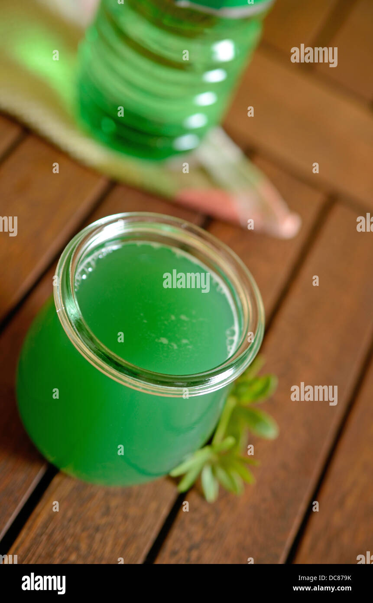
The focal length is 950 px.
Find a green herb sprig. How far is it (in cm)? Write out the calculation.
Pixel: (232, 437)
Endpoints: (203, 494), (263, 358)
Size in the image = sqrt((263 - 203)**2 + (494 - 358)**2) = 149 px
True size ~ 5.7 cm
Depth = focal length * true size / size in the image = 950 * 5.7 / 149 = 36.3 cm
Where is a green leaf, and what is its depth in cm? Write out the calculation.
Pixel: (255, 389)
Endpoints: (232, 394), (277, 382)
Size in the image = sqrt((277 - 232)**2 + (394 - 382)**2) = 47 px
True size ~ 1.8 cm
Depth = focal length * true size / size in the image = 950 * 1.8 / 47 = 36.4 cm
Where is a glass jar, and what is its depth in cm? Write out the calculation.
Pixel: (106, 379)
Endpoints: (75, 476), (192, 225)
Size in the image = sqrt((192 - 75)**2 + (476 - 225)**2) = 277 px
True size ~ 9.2 cm
Depth = focal length * true size / size in the image = 950 * 9.2 / 277 = 31.6 cm
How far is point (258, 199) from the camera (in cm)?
45.3
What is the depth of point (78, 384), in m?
0.31
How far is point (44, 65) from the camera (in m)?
0.46
